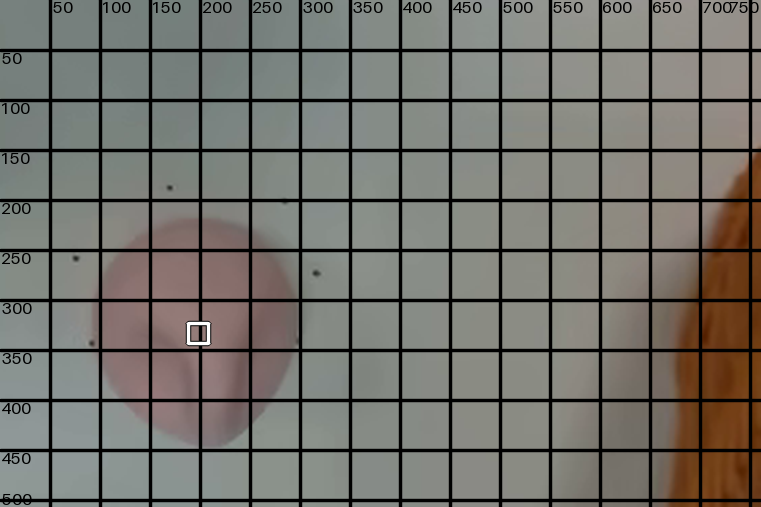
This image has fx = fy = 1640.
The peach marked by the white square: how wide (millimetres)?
63
